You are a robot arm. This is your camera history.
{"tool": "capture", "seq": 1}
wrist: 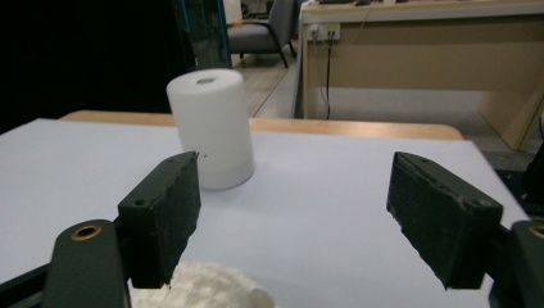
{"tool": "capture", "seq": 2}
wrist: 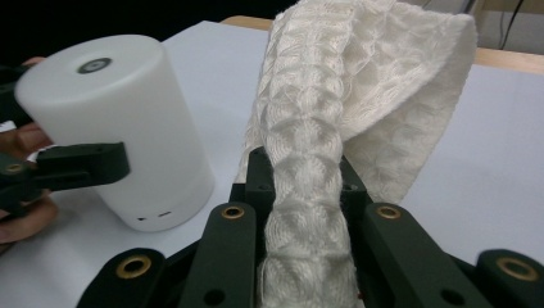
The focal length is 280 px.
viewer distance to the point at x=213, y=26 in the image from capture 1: 182.9 centimeters.
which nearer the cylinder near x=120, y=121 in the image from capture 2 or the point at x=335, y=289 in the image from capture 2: The point at x=335, y=289 in the image from capture 2.
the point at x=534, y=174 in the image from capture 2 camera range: 20.9 centimeters.
